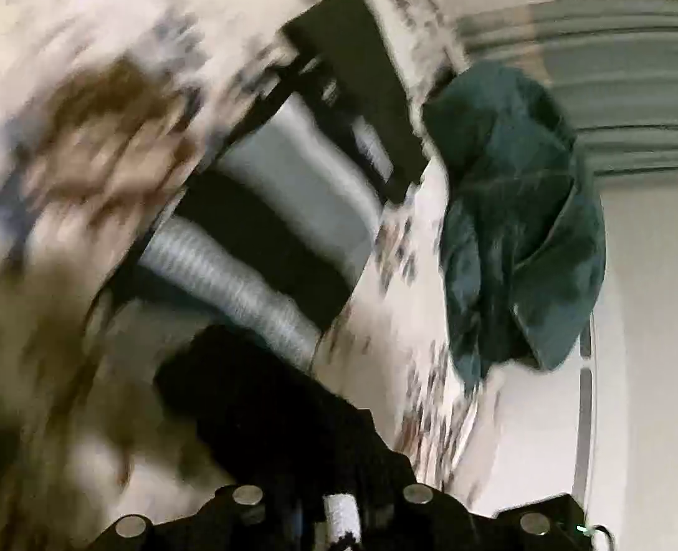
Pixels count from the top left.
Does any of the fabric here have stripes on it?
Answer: Yes, wide stripes
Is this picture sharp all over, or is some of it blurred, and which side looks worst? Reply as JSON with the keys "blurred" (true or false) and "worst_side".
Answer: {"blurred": true, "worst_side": "left"}
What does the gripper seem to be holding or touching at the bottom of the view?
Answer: Something black, possibly dark fabric
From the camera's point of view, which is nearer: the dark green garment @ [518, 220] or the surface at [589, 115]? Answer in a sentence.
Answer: The dark green garment @ [518, 220] is the nearer one.
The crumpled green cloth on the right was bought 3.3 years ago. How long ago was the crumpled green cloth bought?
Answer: 3.3 years ago
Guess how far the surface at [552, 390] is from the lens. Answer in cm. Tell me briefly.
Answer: Roughly 97.7 centimetres from the viewpoint.
